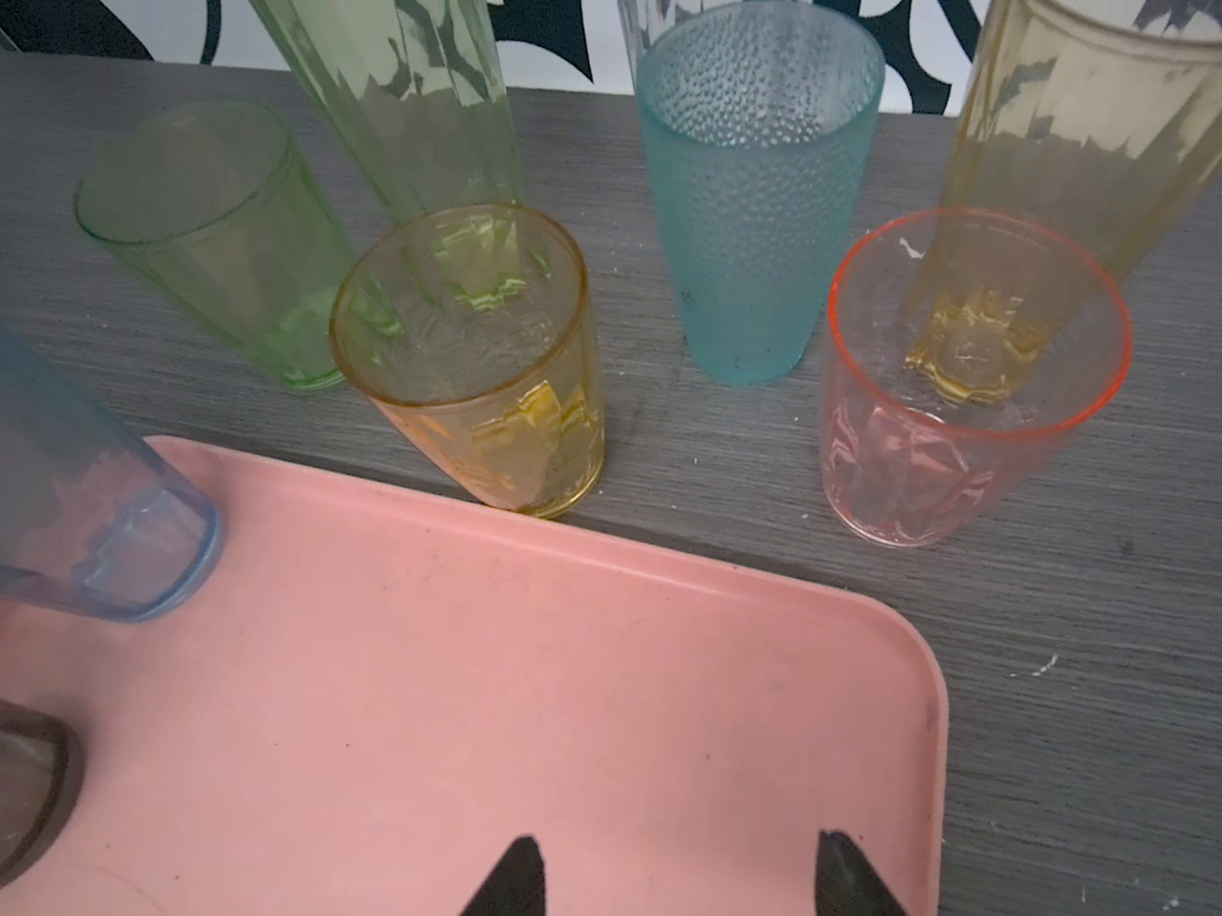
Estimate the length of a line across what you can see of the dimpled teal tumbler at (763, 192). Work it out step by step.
True span ~ 7.1 cm
Opposite edges: (648, 170), (852, 209)
Span in the image = sqrt((852 - 648)**2 + (209 - 170)**2) = 208 px
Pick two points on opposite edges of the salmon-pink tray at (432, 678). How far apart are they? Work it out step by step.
True span ~ 32.0 cm
Opposite edges: (84, 740), (945, 740)
Span in the image = 945 - 84 = 861 px
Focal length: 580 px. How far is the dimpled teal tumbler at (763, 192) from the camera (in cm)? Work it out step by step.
Depth = focal length * true span / span in the image = 580 * 7.1 / 208 = 19.8 cm
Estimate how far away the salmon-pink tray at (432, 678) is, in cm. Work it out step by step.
Depth = focal length * true span / span in the image = 580 * 32.0 / 861 = 21.6 cm
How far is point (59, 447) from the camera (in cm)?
18.8
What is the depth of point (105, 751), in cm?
22.3
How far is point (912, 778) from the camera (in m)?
0.197
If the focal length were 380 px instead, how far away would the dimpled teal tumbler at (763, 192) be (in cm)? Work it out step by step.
Depth = focal length * true span / span in the image = 380 * 7.1 / 208 = 13.0 cm
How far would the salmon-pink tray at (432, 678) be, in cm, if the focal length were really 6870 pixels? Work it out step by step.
Depth = focal length * true span / span in the image = 6870 * 32.0 / 861 = 255.3 cm
